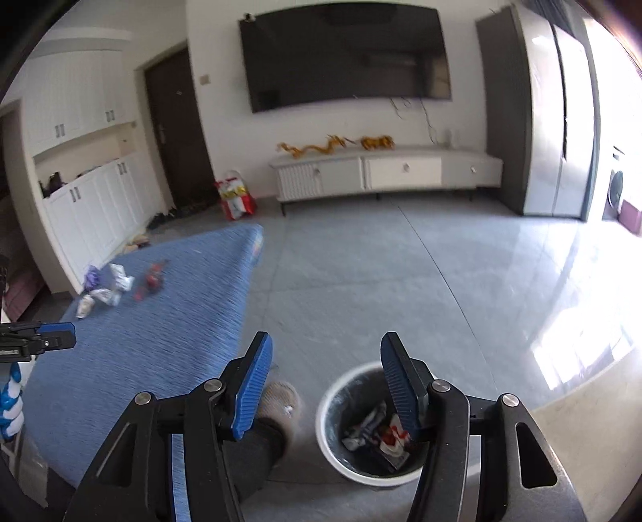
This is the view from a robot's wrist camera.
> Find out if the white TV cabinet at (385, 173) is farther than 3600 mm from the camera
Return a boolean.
false
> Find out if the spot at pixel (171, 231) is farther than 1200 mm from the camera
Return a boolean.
true
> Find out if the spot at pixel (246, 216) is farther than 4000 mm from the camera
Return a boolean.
false
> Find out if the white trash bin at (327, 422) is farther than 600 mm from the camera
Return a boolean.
false
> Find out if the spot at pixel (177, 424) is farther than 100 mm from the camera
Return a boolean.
false
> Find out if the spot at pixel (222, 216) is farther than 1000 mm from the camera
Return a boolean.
true
